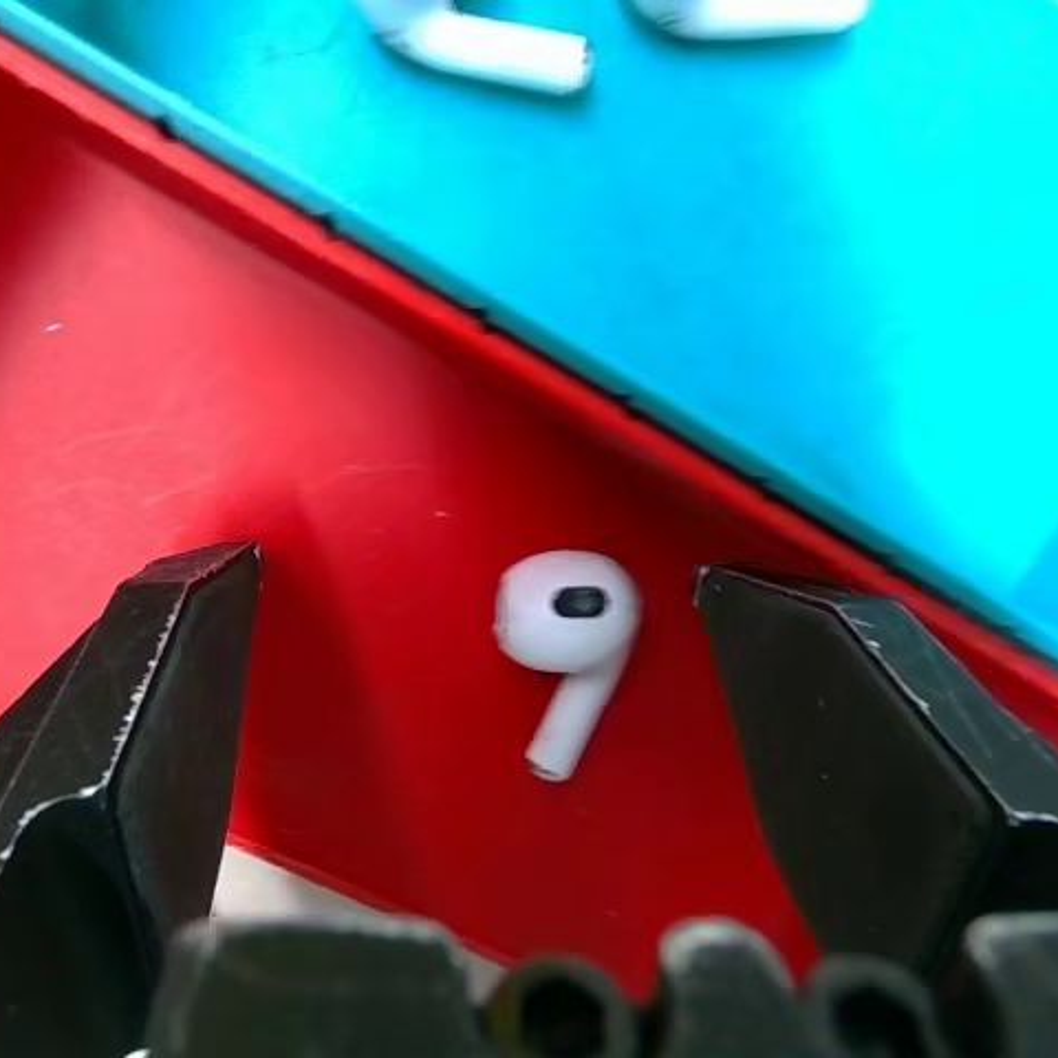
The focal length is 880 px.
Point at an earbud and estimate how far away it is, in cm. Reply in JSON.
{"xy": [567, 649], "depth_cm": 10.5}
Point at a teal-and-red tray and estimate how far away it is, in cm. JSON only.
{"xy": [51, 395], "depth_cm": 10.4}
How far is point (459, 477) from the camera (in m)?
0.110
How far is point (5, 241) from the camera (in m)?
0.101
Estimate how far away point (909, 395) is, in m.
0.124
